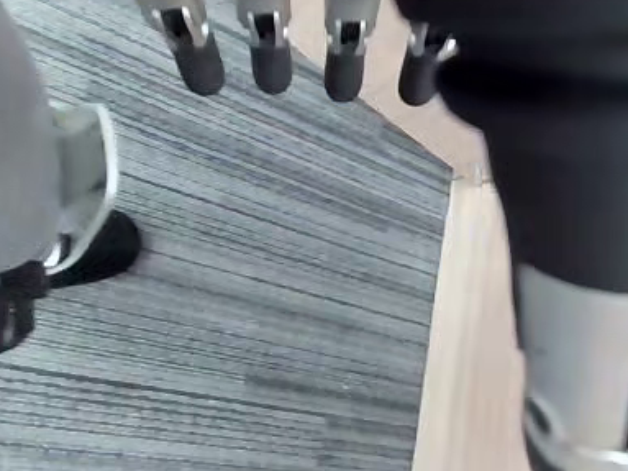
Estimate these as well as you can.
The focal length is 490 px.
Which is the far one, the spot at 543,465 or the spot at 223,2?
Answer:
spot at 223,2
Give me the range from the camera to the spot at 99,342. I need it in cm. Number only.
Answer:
42.9
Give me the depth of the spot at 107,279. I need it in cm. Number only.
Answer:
43.6
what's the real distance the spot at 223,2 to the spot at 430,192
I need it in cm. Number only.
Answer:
32.2
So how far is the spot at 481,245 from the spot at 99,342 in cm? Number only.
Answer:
40.3
